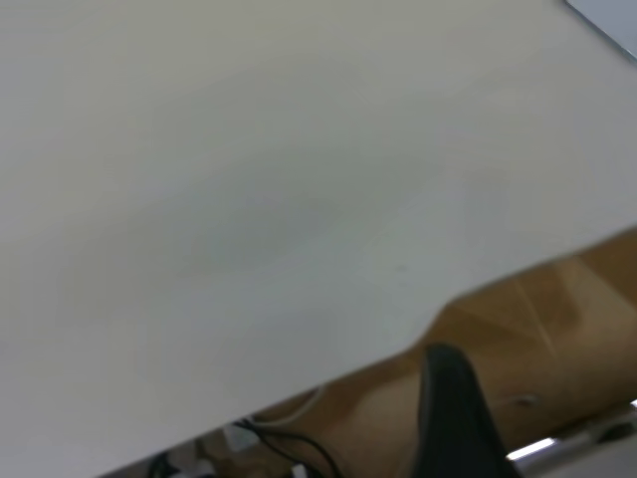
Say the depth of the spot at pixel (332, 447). Its depth is about 118.8 centimeters.
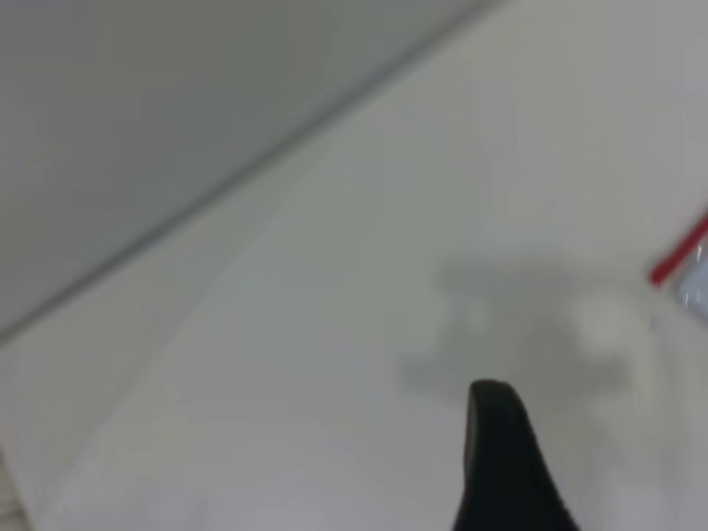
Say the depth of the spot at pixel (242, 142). Its depth is about 58.4 centimeters.
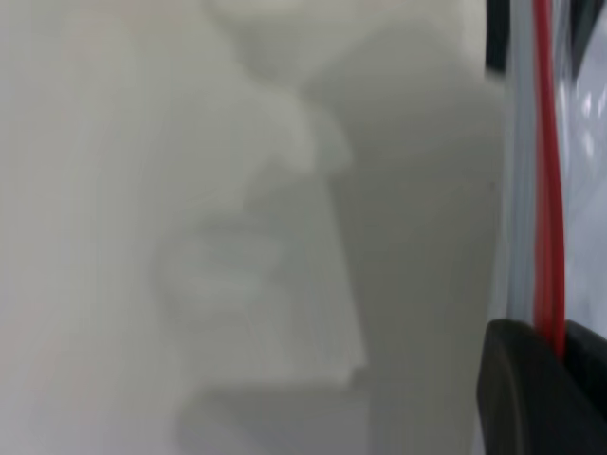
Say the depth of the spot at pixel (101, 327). Its depth is about 24.9 centimeters.
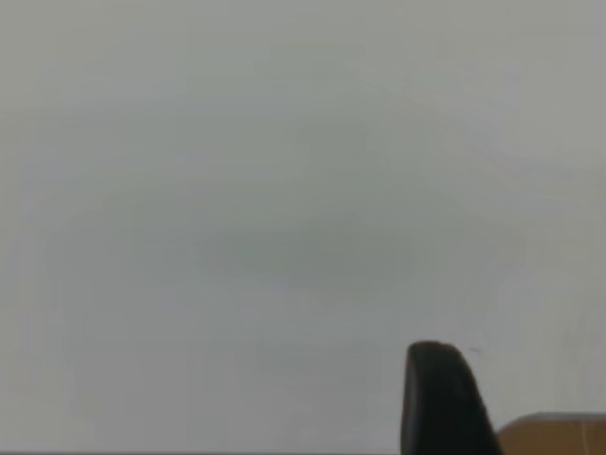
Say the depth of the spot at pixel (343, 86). Its depth is about 55.0 centimeters.
